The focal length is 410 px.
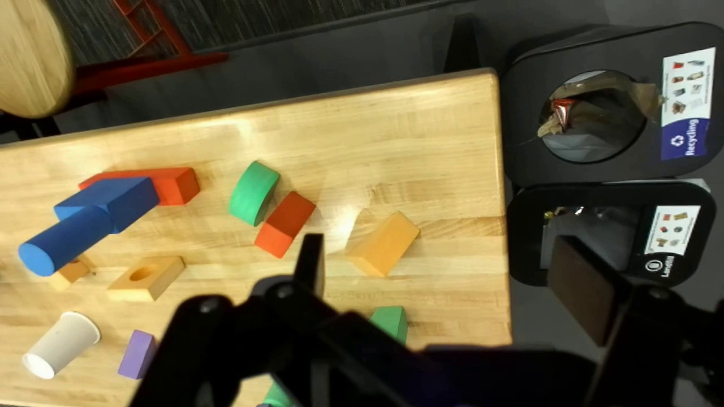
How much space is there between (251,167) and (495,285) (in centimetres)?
32.8

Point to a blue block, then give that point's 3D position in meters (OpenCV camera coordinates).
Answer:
(110, 200), at (-0.273, -0.003, 0.450)

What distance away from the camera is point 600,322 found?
0.421 ft

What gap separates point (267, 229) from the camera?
452 mm

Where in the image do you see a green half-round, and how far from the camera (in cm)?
[255,194], 48.6 cm

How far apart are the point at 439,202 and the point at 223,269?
1.094 ft

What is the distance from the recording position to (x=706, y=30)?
0.730m

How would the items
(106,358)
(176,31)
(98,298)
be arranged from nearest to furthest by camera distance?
(98,298), (106,358), (176,31)

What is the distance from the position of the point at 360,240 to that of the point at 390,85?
19.5 cm

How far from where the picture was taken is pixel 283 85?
1.529 m

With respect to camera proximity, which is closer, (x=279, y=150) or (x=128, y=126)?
(x=279, y=150)

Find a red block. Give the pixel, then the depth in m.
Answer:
[285,224], 0.463 m

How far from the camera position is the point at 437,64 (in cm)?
138.4

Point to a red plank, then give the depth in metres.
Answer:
(180,185), 0.508 metres

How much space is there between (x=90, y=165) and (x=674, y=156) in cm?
103.3

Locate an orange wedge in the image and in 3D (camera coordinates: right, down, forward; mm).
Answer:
(384, 243), at (26, 46, 477)

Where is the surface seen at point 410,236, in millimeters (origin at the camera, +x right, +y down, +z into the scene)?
(57, 38, 489)

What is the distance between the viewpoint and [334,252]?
543 mm

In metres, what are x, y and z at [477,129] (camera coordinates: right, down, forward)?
(0.118, -0.076, 0.425)

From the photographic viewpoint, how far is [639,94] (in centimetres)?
79.5

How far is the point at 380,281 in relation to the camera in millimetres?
547

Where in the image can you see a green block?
(389, 322)

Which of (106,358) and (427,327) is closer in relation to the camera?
(427,327)
